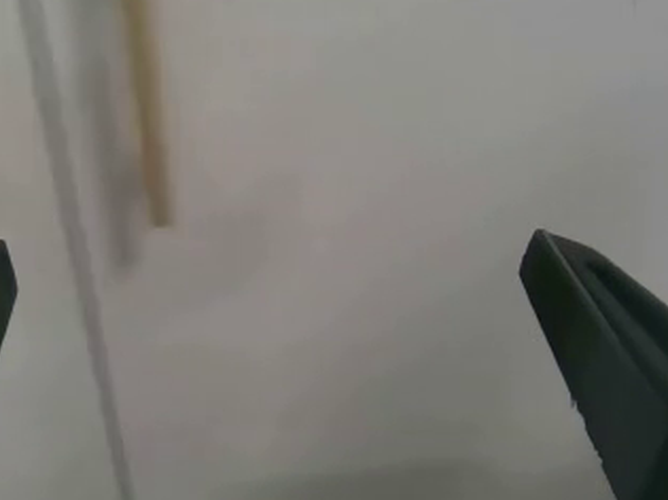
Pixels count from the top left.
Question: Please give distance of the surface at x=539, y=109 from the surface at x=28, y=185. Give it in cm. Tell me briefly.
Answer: Around 22 cm, point to point.

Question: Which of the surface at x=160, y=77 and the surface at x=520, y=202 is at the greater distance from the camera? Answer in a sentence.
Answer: My answer is the surface at x=520, y=202.

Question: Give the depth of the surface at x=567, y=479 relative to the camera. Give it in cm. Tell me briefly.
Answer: Roughly 56 cm from the viewpoint.

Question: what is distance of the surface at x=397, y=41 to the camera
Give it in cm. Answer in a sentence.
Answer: Its depth is about 28 cm.

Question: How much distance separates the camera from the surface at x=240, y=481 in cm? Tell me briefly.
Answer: Depth: 46 cm.

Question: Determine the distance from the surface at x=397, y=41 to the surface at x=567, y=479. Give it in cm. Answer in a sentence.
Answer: That's roughly 42 cm.

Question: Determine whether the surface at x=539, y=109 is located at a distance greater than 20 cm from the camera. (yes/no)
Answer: yes

